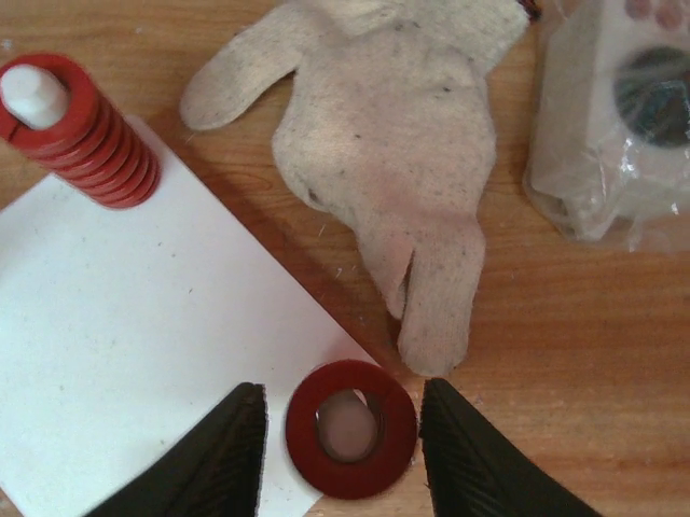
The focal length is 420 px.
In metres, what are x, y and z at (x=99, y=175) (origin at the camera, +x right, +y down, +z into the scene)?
(-0.079, -0.026, 0.135)

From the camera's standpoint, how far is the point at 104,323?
0.152m

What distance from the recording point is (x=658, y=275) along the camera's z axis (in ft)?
0.610

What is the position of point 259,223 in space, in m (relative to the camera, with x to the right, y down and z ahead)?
(-0.035, -0.014, 0.179)

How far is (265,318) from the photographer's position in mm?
156

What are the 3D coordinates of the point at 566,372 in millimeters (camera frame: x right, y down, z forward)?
(95, 49, 175)

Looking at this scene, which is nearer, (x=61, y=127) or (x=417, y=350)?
(x=61, y=127)

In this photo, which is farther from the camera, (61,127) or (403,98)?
(403,98)

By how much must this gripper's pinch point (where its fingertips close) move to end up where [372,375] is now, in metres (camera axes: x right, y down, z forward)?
(0.007, -0.002, 0.012)

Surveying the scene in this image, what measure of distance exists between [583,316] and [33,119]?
0.687 ft

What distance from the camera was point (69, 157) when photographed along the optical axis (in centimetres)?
12.1

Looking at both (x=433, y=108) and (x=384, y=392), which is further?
(x=433, y=108)

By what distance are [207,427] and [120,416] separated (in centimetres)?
9.8

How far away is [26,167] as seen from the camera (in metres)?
0.178

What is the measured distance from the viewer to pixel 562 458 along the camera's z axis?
0.167 meters

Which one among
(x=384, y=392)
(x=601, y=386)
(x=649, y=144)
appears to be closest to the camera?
(x=384, y=392)

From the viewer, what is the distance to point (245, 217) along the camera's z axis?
0.179 metres

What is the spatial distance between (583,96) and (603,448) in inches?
5.56

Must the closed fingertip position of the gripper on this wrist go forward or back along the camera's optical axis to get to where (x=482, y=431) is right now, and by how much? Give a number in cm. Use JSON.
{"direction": "back", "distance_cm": 2.8}

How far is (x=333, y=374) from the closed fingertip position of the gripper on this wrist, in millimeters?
11

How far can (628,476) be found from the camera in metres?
0.168

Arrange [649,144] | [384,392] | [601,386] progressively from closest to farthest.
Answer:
[384,392] → [649,144] → [601,386]

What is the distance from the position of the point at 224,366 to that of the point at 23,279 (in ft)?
0.269

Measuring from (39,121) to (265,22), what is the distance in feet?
0.348

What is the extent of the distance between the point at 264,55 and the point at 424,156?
8.0 cm

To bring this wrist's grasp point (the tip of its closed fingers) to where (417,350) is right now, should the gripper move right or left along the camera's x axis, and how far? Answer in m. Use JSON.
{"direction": "right", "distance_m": 0.028}

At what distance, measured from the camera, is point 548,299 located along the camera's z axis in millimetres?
180
